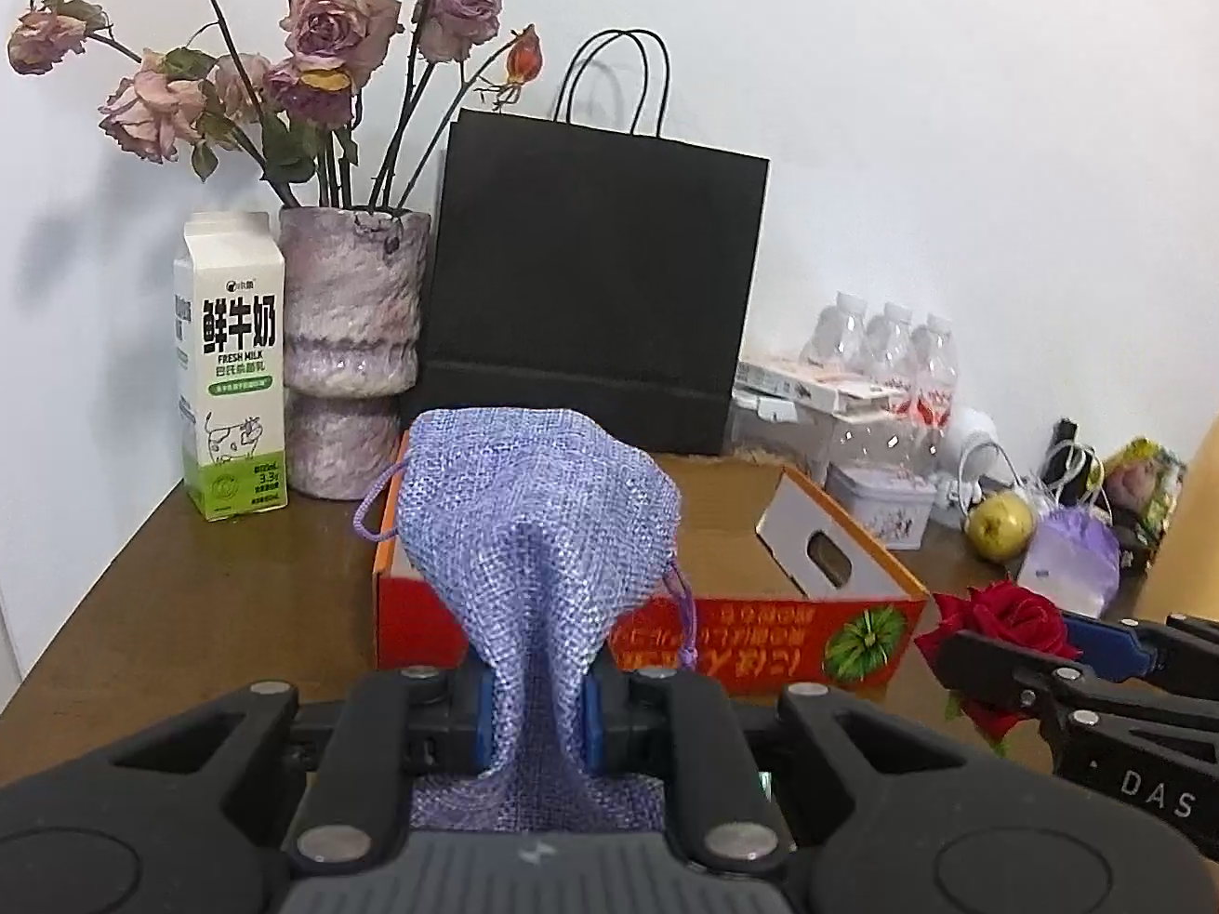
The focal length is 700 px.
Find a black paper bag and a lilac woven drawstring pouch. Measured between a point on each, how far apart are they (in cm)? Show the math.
Black paper bag: pixel (591, 263), depth ≈ 52.4 cm
Lilac woven drawstring pouch: pixel (540, 527), depth ≈ 12.8 cm
Difference across the image ≈ 17.6 cm
Depth difference = 52.4 − 12.8 = 39.6 cm
Total distance = √(difference across the image² + depth difference²) = √(17.6² + 39.6²) = 43.3 cm
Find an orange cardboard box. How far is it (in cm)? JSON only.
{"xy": [767, 557], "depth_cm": 56.7}
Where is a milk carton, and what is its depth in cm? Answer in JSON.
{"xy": [230, 271], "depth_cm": 44.8}
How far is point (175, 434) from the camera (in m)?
0.646
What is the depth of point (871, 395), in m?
0.530
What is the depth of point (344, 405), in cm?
54.2
